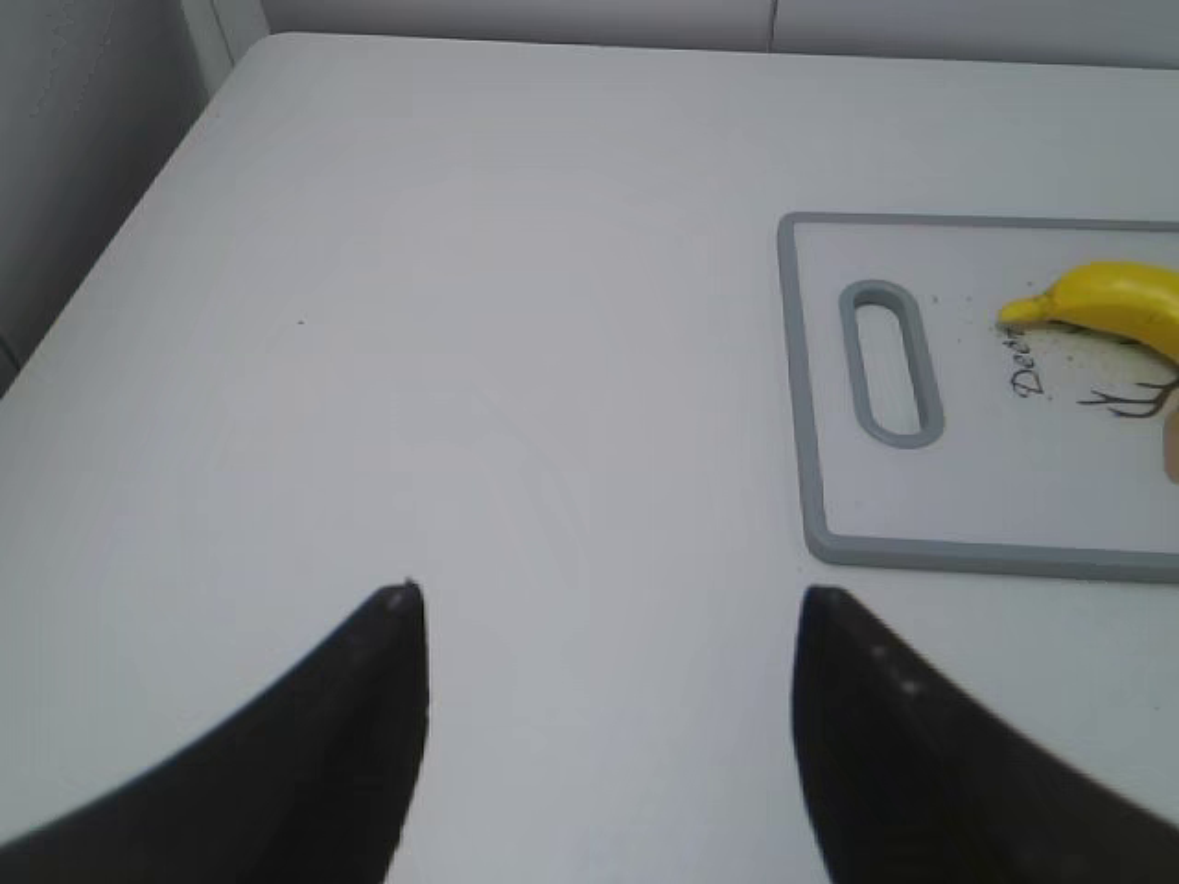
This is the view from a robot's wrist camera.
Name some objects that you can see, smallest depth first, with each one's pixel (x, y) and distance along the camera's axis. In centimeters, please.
- gray cutting board: [931, 435], 41.2 cm
- yellow banana: [1141, 302], 42.9 cm

